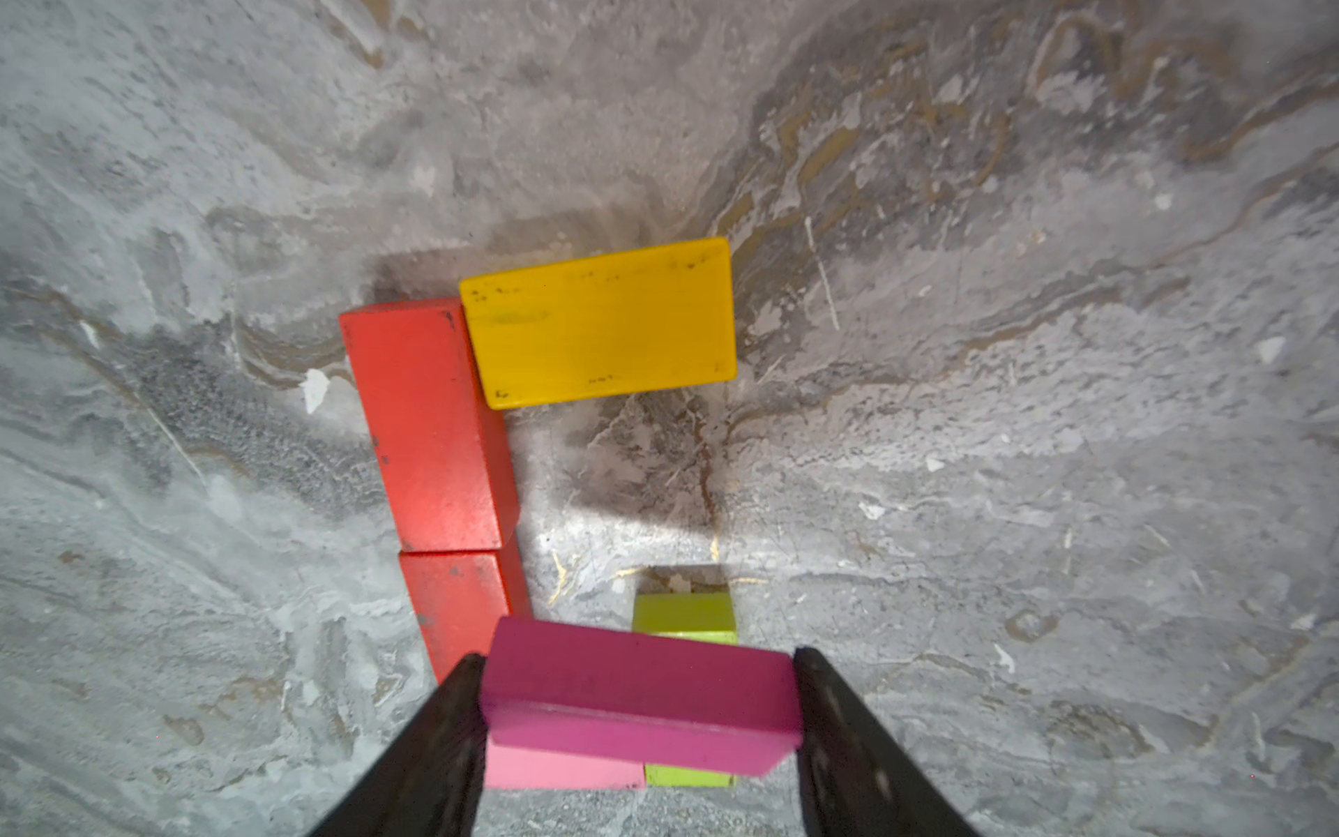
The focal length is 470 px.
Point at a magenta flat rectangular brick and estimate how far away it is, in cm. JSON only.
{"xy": [637, 695], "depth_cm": 8.3}
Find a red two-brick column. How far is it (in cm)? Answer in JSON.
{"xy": [434, 471], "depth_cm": 11.8}
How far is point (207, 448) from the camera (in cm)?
13.7
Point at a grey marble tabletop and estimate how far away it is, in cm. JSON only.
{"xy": [1014, 436], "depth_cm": 12.2}
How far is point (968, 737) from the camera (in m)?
0.158
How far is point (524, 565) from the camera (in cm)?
14.4
